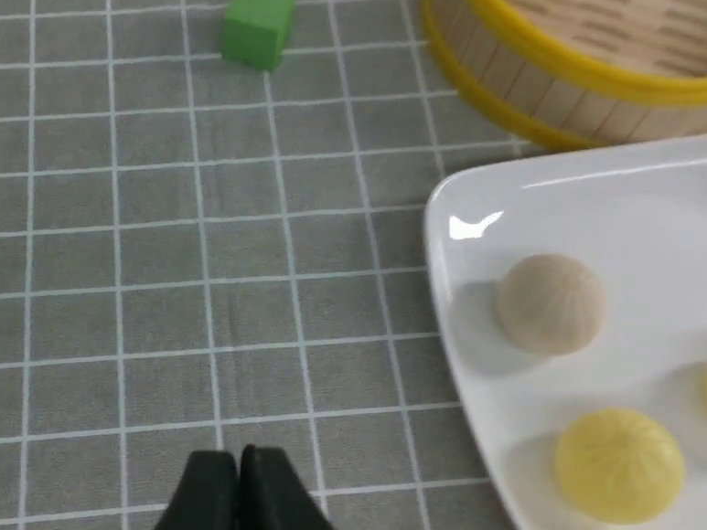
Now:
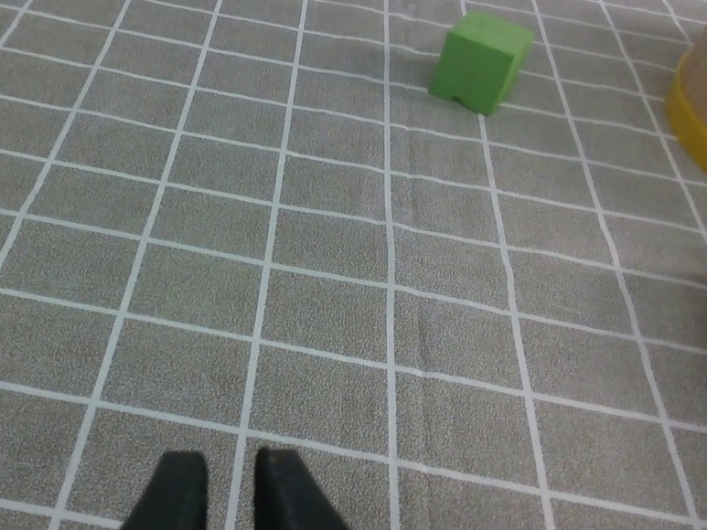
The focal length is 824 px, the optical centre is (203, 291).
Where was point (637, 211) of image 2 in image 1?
[387, 143]
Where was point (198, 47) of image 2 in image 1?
[27, 67]
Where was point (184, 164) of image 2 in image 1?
[41, 208]
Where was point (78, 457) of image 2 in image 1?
[24, 480]
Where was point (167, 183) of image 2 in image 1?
[33, 231]
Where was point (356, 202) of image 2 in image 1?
[175, 205]
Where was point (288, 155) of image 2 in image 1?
[119, 171]
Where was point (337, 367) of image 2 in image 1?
[176, 361]
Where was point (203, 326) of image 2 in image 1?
[82, 355]
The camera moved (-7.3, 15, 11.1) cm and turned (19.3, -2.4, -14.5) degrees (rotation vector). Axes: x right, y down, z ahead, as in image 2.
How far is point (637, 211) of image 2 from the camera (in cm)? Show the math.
Same point in image 1: (387, 143)
Lens distortion: small
Without the rotation = (387, 143) rotated by (-19.3, 2.4, 14.5) degrees = (421, 477)
Shift in y = 477 - 211 = 266 px
Pixels from centre = 477 - 291 = 186 px
Depth = (focal length * move down - pixels from centre * move ahead) / shift = (824 * 15 - 186 * 11.1) / 266 = (12360 - 2064.6) / 266 = 10295.4 / 266 = 38.7 cm
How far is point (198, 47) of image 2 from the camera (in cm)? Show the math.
Same point in image 1: (27, 67)
Lens distortion: small
Without the rotation = (27, 67) rotated by (-19.3, 2.4, 14.5) degrees = (93, 317)
Shift in y = 317 - 47 = 270 px
Pixels from centre = 317 - 291 = 26 px
Depth = (focal length * move down - pixels from centre * move ahead) / shift = (824 * 15 - 26 * 11.1) / 270 = (12360 - 288.6) / 270 = 12071.4 / 270 = 44.7 cm
